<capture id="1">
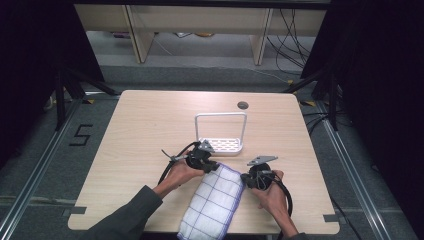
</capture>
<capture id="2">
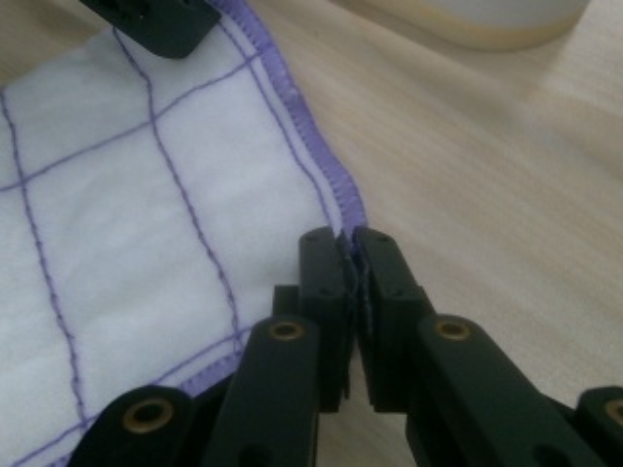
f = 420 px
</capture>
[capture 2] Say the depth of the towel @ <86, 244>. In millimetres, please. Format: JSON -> {"estimate_mm": 128}
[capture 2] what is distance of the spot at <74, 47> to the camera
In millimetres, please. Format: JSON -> {"estimate_mm": 161}
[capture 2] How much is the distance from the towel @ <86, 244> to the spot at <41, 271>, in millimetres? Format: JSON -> {"estimate_mm": 16}
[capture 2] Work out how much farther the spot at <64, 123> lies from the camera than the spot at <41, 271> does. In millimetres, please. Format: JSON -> {"estimate_mm": 20}
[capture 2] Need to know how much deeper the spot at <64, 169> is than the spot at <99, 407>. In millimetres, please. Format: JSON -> {"estimate_mm": 39}
